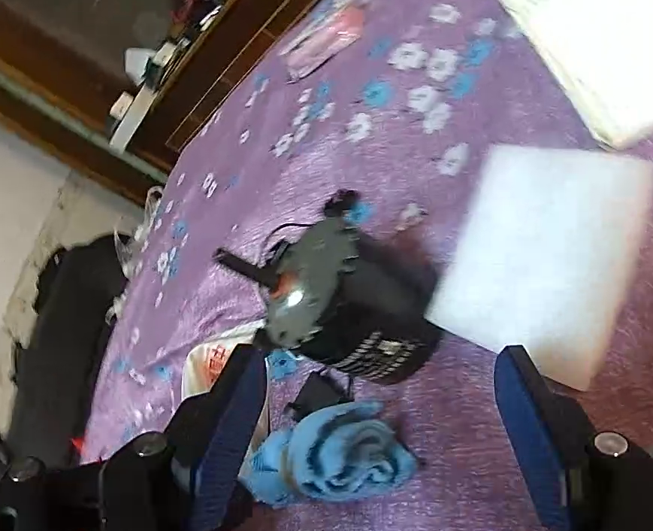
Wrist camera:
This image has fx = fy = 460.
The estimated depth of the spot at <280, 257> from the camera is 20 cm.
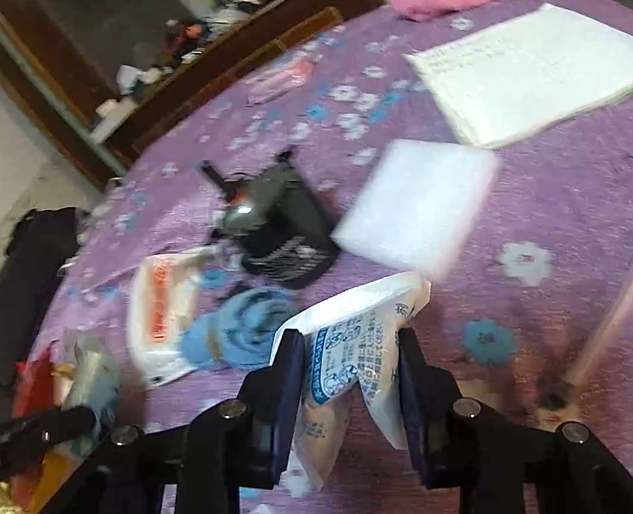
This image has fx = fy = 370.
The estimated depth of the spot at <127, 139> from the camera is 134 cm.
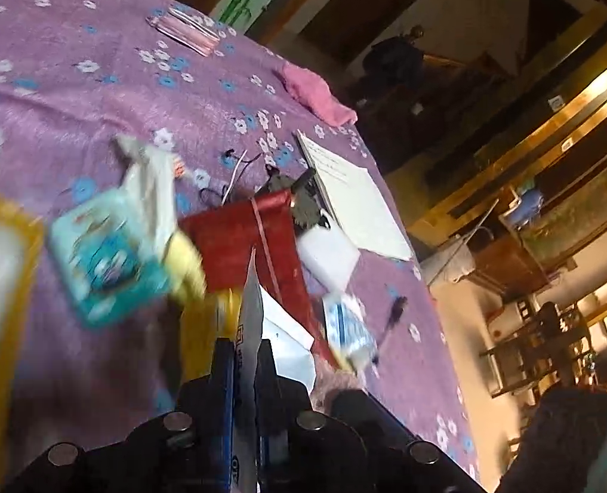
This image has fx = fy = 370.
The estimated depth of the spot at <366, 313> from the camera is 40 cm.
